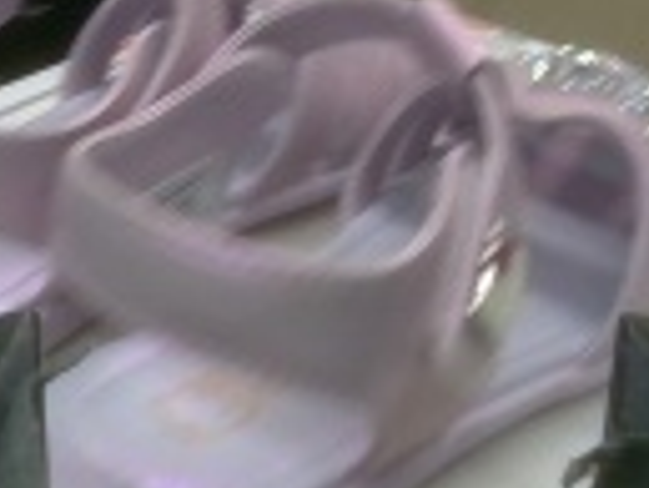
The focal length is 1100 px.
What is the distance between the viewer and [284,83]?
7.50 inches

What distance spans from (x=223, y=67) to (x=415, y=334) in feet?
0.195

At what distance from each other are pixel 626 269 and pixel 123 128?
0.351 ft

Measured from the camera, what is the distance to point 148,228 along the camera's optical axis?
144 mm

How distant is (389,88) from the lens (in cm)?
26.2

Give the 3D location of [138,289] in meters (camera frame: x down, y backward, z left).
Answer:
(0.006, -0.147, 0.026)

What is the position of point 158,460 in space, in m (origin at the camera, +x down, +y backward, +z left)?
(0.033, -0.163, 0.025)

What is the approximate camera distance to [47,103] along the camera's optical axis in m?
0.285

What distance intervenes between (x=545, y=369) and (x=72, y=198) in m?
0.094

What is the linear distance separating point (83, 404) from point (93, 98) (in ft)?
0.357

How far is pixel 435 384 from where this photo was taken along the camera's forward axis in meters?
0.164

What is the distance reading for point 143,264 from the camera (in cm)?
14.6

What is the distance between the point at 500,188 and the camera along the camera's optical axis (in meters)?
0.167

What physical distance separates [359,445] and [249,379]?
2.3cm

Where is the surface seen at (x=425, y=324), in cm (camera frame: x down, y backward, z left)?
(1.1, -15.2, -1.3)

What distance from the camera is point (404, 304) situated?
14.6cm

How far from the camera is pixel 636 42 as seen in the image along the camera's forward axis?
157.0cm
